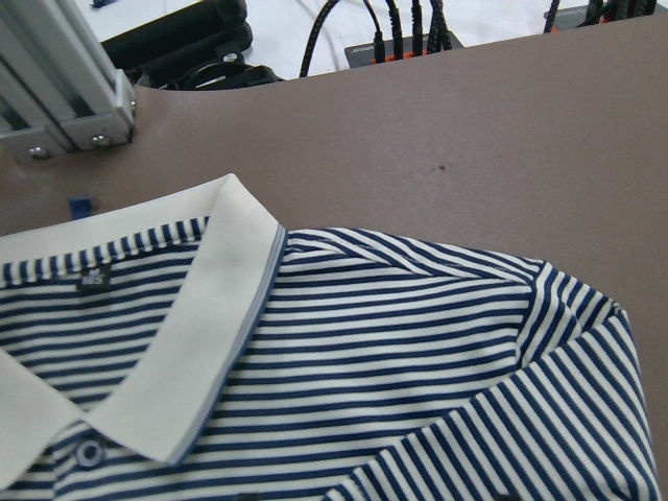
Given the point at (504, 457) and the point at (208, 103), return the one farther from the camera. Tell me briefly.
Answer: Probably the point at (208, 103).
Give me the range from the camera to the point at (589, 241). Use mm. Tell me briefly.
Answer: That's 229 mm.
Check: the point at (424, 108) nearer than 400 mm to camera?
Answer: Yes.
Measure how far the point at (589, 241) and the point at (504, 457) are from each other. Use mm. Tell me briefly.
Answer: About 111 mm apart.
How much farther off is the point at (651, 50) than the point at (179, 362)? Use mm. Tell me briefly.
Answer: The point at (651, 50) is 75 mm farther back.
